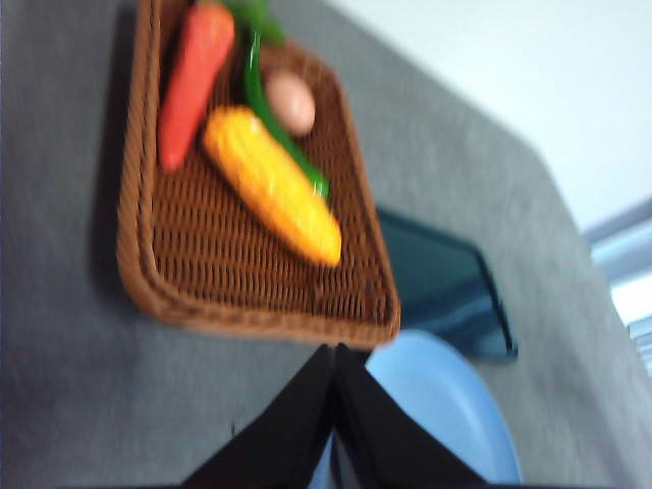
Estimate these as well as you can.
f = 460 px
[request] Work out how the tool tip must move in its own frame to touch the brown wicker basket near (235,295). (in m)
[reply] The fingertips will meet the brown wicker basket near (235,295) after a gripper-frame move of 0.067 metres left, 0.069 metres down and 0.173 metres forward.
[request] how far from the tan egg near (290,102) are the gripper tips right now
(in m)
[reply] Estimated at 0.330 metres.
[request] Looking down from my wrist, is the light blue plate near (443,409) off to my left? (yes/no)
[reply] No.
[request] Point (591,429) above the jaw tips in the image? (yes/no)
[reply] No.
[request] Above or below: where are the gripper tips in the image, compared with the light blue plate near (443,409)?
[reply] The gripper tips appear above the light blue plate near (443,409) in the image.
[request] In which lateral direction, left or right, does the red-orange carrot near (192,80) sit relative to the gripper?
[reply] Left!
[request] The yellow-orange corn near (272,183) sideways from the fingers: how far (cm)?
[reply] Roughly 4.4 centimetres left for the yellow-orange corn near (272,183).
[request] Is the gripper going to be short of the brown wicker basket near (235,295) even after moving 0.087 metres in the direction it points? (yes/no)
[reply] Yes.
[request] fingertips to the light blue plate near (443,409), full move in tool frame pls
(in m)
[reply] In the gripper's frame, the offset from the fingertips to the light blue plate near (443,409) is 0.098 metres right, 0.215 metres down and 0.237 metres forward.
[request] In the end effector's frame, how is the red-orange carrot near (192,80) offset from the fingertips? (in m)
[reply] The TCP reaches the red-orange carrot near (192,80) after a tool-frame translation of 0.101 metres left, 0.065 metres up and 0.242 metres forward.
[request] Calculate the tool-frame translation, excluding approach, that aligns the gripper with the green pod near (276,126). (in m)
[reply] The in-plane displacement from the gripper axis to the green pod near (276,126) amounts to 0.050 metres left and 0.028 metres up.
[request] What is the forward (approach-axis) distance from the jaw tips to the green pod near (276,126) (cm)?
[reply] About 29.8 centimetres along the axis.
